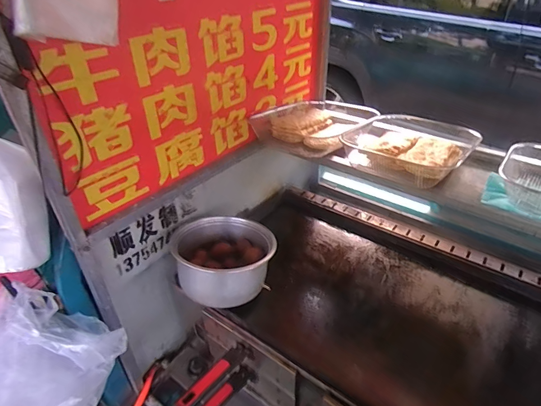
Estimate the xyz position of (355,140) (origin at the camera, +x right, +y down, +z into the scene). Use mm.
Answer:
(252, -183, 1063)

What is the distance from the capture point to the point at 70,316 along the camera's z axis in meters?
0.754

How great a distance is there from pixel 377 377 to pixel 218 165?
61.2 centimetres

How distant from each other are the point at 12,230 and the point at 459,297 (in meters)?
0.954

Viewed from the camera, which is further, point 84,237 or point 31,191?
point 84,237

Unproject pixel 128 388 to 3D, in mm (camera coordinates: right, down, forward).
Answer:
(-396, 518, 1008)

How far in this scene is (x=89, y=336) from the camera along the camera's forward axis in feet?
2.342

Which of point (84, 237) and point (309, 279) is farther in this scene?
point (309, 279)

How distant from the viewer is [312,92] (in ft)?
3.950

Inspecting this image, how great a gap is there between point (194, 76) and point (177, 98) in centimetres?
6.9

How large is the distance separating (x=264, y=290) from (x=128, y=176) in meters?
0.422

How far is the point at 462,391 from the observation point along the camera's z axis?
2.253 feet

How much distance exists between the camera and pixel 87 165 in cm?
68.0

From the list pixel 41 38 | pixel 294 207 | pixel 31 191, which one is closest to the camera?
pixel 41 38

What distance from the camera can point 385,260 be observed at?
0.997 m

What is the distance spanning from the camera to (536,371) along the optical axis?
2.333 feet

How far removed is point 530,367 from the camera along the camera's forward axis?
720 millimetres

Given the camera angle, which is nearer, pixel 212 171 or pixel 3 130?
pixel 3 130

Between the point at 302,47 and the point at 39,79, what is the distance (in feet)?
2.480

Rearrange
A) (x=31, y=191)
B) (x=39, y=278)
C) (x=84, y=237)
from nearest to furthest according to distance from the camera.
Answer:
(x=31, y=191), (x=84, y=237), (x=39, y=278)

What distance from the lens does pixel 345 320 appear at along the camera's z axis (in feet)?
2.721

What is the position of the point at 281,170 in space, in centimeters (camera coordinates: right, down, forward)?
(3.6, -10.5, 117.4)

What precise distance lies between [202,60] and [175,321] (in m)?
0.731
